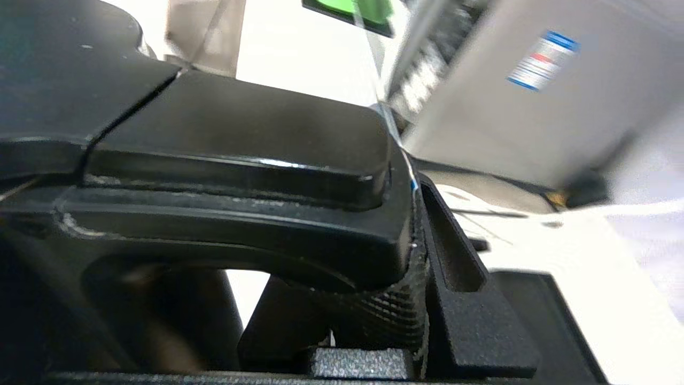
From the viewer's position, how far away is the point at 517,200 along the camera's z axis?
57.6 centimetres

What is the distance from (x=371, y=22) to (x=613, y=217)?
60.1 cm

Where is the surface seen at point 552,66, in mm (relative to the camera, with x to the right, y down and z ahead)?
(246, -151, 398)

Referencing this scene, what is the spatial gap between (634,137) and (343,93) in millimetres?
474

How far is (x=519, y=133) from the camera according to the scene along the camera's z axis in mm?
495

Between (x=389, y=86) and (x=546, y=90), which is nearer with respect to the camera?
(x=546, y=90)

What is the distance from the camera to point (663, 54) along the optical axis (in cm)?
39.4

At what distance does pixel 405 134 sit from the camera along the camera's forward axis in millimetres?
491

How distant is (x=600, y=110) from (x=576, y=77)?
3.22 inches

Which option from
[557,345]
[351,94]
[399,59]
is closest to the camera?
[557,345]

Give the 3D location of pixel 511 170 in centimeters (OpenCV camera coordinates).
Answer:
(28.0, -4.1, 57.0)

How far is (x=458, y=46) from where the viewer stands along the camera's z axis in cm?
39.3

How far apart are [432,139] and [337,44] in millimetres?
389

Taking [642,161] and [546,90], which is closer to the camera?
[546,90]

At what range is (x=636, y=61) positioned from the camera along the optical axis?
1.308ft

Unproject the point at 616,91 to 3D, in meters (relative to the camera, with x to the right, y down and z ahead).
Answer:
(0.350, -0.133, 0.432)

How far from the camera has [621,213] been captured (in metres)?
0.56

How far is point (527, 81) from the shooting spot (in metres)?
0.42

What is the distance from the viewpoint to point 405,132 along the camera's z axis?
0.49 metres

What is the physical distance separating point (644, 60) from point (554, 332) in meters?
0.34

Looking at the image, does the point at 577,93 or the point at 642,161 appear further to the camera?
the point at 642,161

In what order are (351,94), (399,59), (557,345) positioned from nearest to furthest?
(557,345), (399,59), (351,94)

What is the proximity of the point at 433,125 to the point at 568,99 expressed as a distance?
0.565 feet
